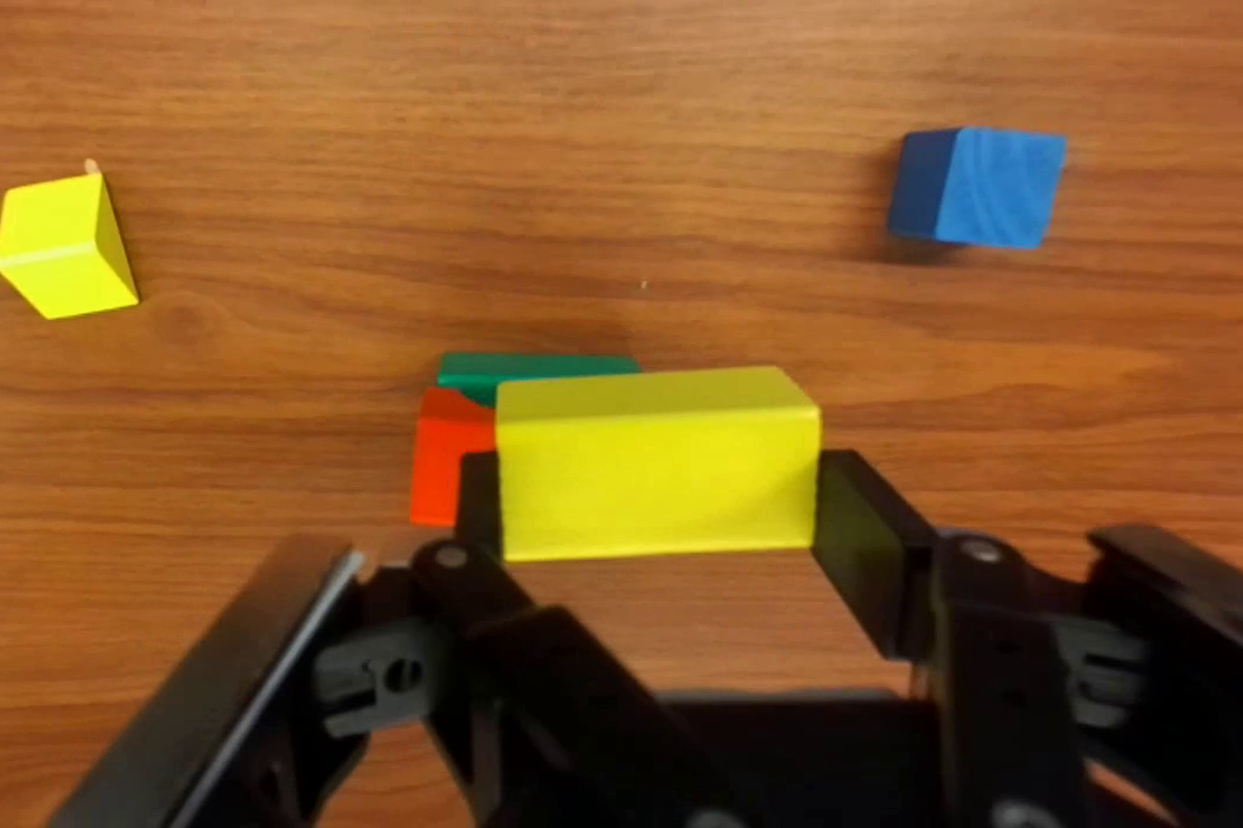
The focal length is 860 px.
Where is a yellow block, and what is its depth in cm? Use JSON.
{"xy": [660, 461], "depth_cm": 16.4}
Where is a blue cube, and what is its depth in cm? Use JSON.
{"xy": [978, 173], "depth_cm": 22.8}
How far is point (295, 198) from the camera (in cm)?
25.9
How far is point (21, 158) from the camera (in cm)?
25.5
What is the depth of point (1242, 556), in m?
0.29
